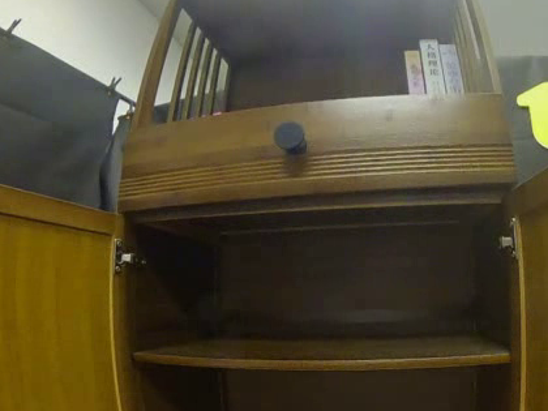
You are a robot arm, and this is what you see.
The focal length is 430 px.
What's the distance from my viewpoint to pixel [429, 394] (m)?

0.694 meters

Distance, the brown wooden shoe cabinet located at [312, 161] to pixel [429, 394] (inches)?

22.5 inches

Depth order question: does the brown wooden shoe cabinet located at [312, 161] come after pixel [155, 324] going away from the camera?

No

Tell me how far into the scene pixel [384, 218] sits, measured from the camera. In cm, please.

61.8 centimeters

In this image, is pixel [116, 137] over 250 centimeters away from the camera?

No

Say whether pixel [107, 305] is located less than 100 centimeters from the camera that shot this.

Yes

